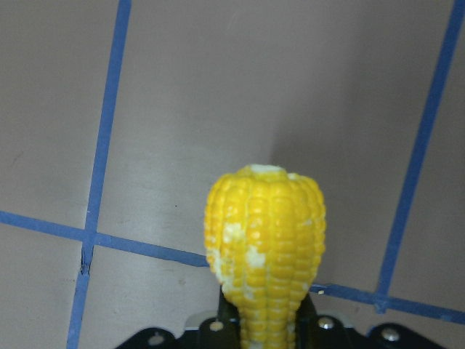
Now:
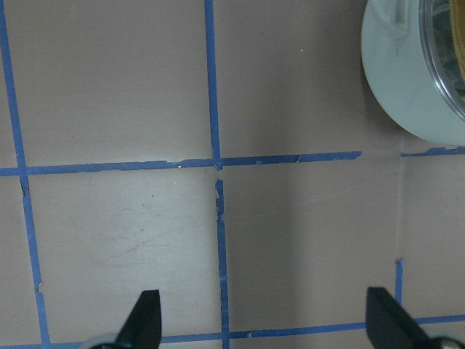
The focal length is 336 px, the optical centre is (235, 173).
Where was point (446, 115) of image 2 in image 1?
out of view
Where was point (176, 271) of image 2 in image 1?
out of view
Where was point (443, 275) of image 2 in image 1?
out of view
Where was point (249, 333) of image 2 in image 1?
out of view
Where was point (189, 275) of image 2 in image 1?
out of view
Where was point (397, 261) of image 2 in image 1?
out of view
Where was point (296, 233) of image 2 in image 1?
out of view
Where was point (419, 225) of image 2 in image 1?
out of view
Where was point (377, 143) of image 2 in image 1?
out of view
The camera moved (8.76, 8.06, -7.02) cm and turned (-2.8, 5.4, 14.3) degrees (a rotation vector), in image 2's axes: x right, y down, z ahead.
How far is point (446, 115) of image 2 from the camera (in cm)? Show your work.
Same point in image 1: out of view, so can't triangulate
Estimated depth ~ 30.4 cm
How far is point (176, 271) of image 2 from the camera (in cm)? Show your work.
Same point in image 1: out of view, so can't triangulate
Estimated depth ~ 44.1 cm
